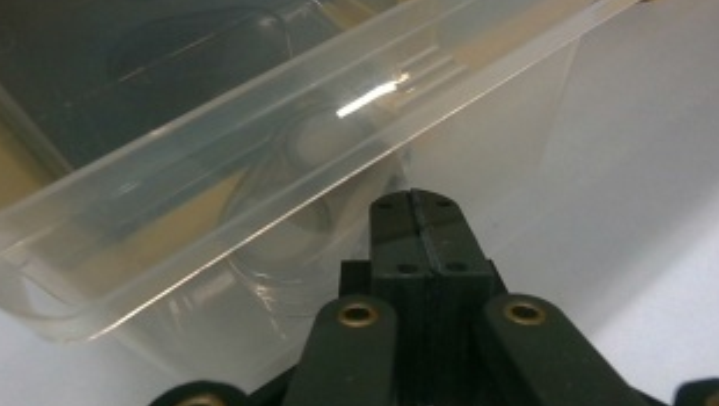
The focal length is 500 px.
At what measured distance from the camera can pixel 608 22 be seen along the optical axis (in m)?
0.225

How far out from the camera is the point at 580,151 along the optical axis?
0.184m

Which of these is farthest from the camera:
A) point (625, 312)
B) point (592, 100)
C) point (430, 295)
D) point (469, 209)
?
point (592, 100)

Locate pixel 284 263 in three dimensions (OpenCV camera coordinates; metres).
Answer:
(-0.021, 0.017, 0.142)

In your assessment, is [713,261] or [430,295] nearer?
[430,295]

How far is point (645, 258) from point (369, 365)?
0.131 metres

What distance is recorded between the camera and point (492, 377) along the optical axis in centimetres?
7.0

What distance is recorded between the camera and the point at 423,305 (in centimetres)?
7.7

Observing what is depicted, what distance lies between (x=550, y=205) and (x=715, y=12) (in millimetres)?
140

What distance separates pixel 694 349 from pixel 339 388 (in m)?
0.129

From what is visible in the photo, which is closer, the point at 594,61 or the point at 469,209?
the point at 469,209

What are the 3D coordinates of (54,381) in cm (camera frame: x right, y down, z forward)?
(-9.0, 5.2, 14.8)

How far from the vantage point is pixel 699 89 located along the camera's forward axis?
0.648 feet

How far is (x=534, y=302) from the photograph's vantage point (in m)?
0.072

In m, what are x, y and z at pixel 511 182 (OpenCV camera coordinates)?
(0.054, -0.008, 0.178)

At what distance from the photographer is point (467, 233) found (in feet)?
0.294

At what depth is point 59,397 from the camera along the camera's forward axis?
5.73 inches

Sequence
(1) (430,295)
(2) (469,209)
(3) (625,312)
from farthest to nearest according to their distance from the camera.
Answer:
(2) (469,209), (3) (625,312), (1) (430,295)

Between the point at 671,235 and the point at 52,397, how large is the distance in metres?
0.196

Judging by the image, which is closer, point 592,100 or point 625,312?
point 625,312

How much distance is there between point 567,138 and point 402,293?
0.453 feet

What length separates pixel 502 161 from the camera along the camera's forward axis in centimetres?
17.0

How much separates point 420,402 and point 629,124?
15.8cm
